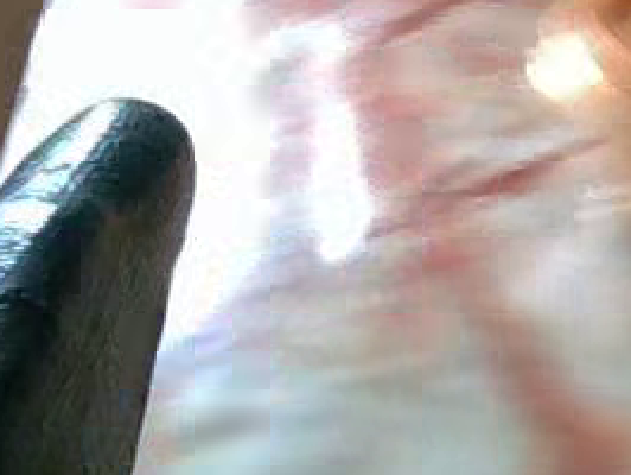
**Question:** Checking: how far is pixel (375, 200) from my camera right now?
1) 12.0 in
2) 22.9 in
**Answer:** 1

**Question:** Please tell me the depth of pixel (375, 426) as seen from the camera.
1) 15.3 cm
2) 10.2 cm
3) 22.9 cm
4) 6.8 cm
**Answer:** 3

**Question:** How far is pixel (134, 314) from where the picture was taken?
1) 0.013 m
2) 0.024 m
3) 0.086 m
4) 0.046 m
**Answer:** 3

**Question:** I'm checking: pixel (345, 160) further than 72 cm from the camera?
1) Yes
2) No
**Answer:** 2

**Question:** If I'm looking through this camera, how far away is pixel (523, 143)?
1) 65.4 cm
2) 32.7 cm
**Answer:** 2

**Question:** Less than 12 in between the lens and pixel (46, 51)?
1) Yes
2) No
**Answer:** 2

